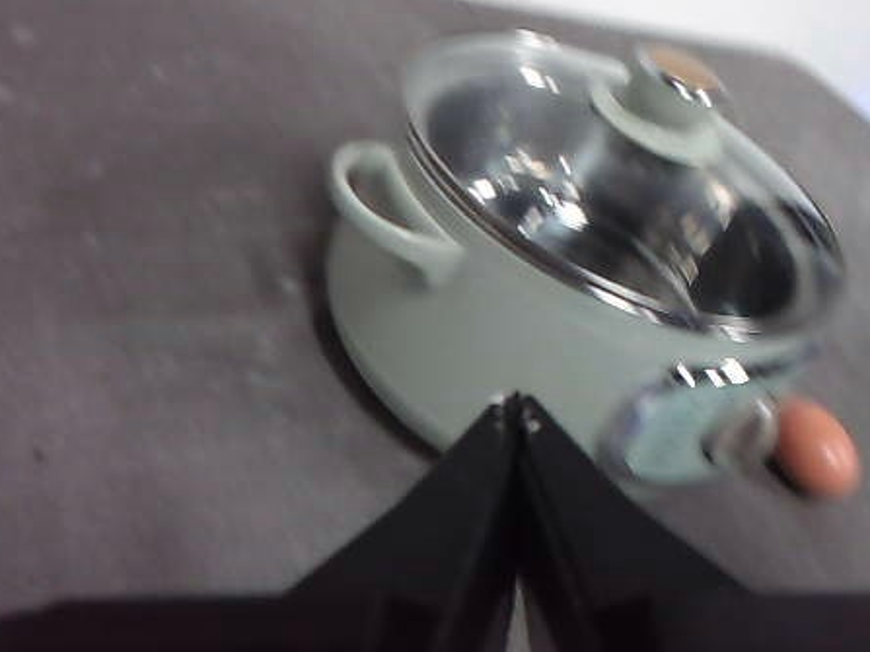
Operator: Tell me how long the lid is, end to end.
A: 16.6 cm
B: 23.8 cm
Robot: B
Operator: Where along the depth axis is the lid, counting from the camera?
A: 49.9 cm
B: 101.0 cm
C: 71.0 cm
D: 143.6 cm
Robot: A
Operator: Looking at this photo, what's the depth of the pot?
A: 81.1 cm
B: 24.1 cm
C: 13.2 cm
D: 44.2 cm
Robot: D
